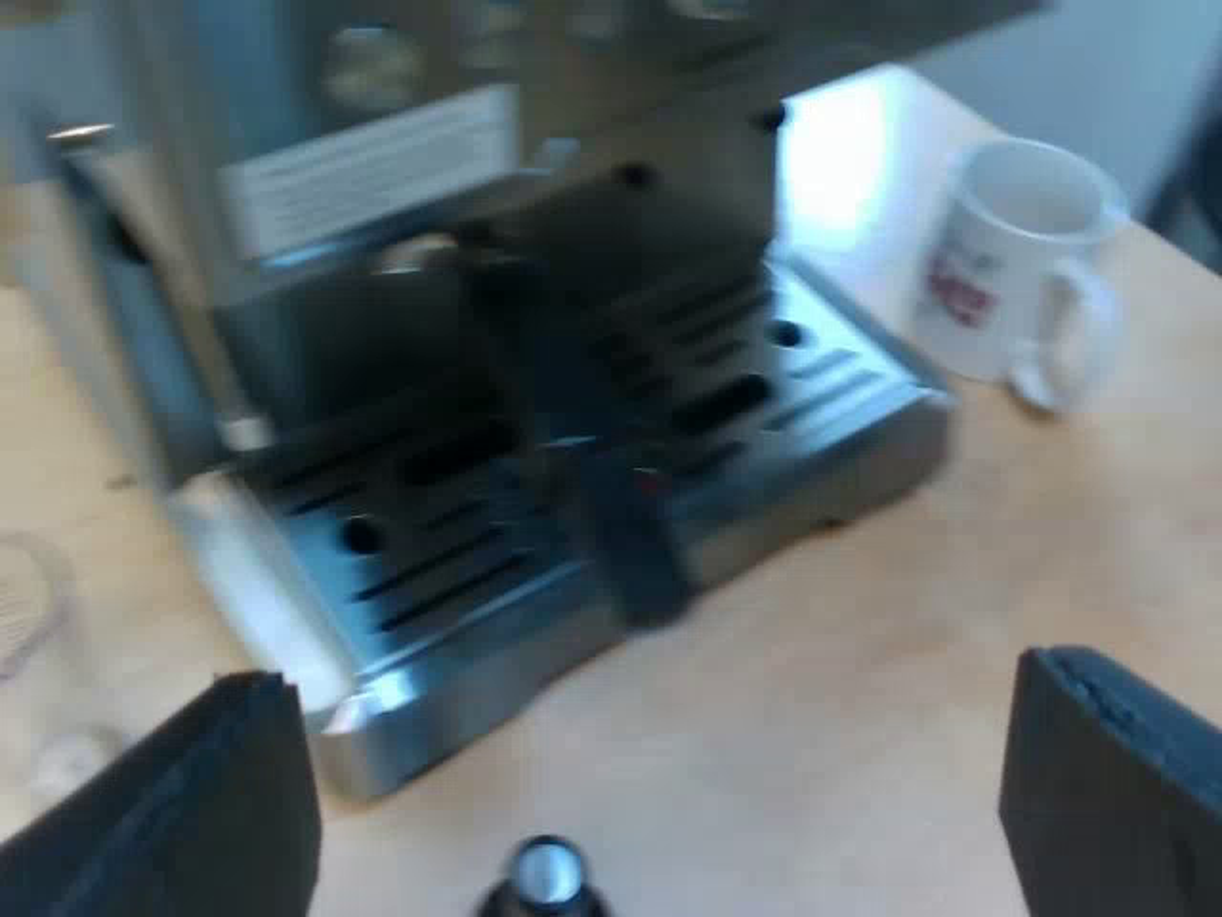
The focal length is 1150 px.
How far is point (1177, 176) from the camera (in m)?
1.35
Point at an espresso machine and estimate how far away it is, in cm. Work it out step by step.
Position in the image: (422, 291)
Endpoints: (94, 398), (949, 398)
Span in the image = 949 - 94 = 855 px
True span: about 36.2 cm
Depth = focal length * true span / span in the image = 1150 * 36.2 / 855 = 48.7 cm
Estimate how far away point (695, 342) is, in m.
0.52
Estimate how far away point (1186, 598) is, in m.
0.52
